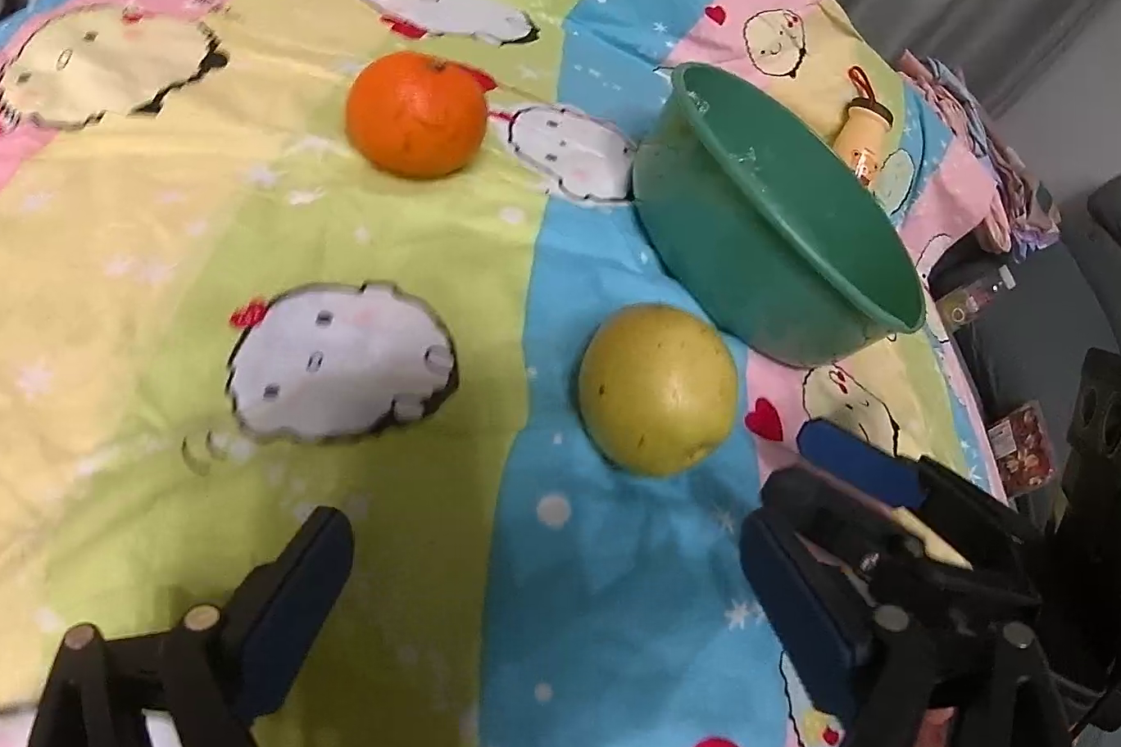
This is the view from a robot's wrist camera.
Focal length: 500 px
1. How wide must the gripper open to fit around the yellow-green fruit at (657, 380)? Give it in cm. Number only.
5.3
2. So how far away from us is the orange at (416, 110) in this picture? Give it in cm. Number only.
17.6
3. Camera-to-green bowl at (789, 254) range? Give it in cm. Number only.
19.3
4. Between the yellow-green fruit at (657, 380) and the cartoon-print cloth at (174, 324), what's the distance? Give it in cm. Number only.
15.3
5. depth from camera for the yellow-green fruit at (657, 380)
Give it in cm. Number only.
14.6
6. If I drew a straight line from the orange at (416, 110) to the green bowl at (789, 254), how long would it be? Give it in cm. Number only.
16.5
